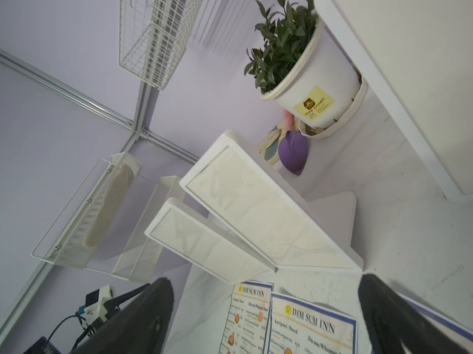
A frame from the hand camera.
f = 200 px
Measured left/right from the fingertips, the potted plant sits 2.6 inches to the right.
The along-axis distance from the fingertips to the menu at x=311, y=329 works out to 3.3 inches.
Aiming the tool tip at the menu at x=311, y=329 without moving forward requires 2.4 inches to the right and 7.8 inches down.
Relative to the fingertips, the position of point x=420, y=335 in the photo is lower.
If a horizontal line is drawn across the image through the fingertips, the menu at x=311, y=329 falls below it.
